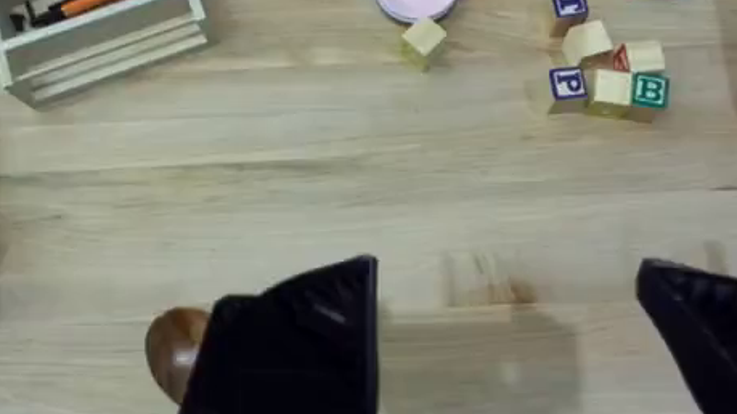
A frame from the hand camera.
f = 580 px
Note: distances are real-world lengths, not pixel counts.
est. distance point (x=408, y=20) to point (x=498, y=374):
0.327 m
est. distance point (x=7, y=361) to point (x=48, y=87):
0.250 m
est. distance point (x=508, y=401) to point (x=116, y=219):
0.372 m
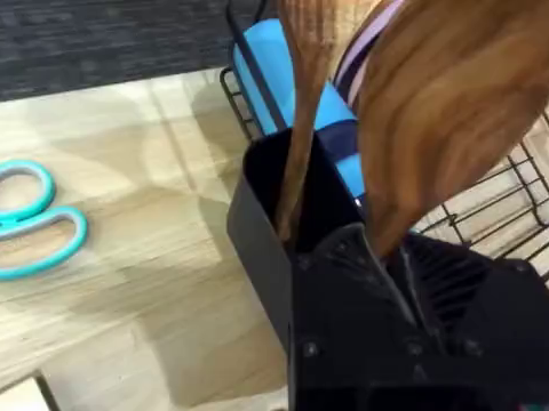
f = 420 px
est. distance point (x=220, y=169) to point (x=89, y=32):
1.137 m
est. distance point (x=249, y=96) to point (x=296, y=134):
0.111 m
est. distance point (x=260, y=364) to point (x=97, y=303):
0.125 m
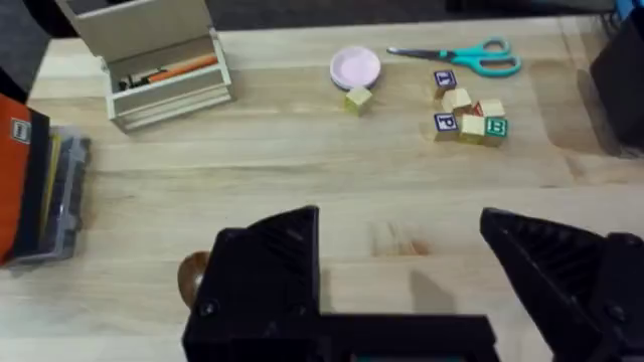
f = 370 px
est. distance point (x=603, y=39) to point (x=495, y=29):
0.171 m
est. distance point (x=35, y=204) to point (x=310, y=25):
1.655 m
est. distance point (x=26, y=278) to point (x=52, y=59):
0.397 m
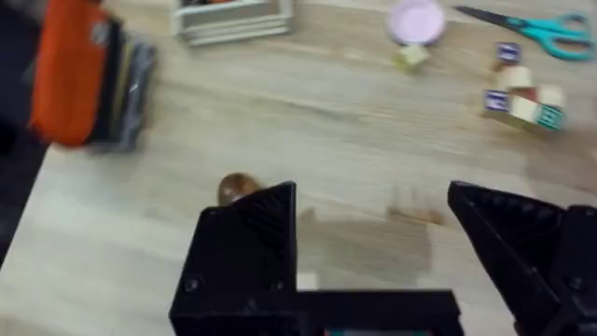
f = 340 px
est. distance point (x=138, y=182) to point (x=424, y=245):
0.436 m
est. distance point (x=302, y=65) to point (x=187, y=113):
0.201 m
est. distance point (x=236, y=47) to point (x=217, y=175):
0.222 m
